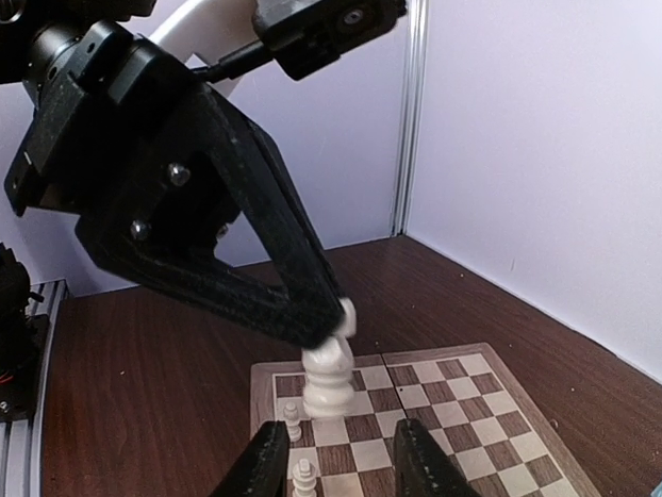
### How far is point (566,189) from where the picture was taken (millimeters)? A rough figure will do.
491 millimeters

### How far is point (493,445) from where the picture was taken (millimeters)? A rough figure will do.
273 millimeters

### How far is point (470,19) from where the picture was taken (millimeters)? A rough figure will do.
569 millimeters

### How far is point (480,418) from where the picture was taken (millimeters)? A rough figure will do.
304 millimeters

